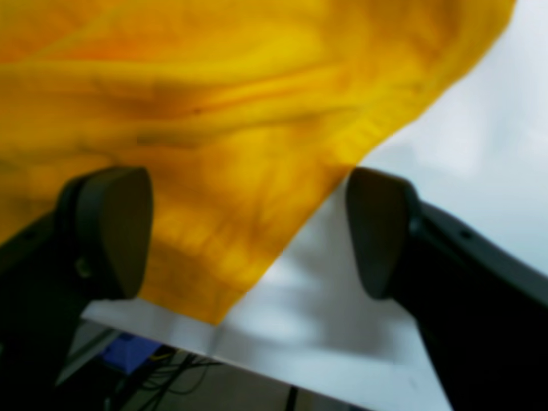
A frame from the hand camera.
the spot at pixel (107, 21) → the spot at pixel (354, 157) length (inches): 5
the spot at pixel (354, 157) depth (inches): 5
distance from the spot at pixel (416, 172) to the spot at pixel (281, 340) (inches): 3
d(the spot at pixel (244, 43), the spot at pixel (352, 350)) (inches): 5
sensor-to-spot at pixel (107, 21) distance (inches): 5
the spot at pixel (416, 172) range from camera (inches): 5
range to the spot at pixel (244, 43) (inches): 5
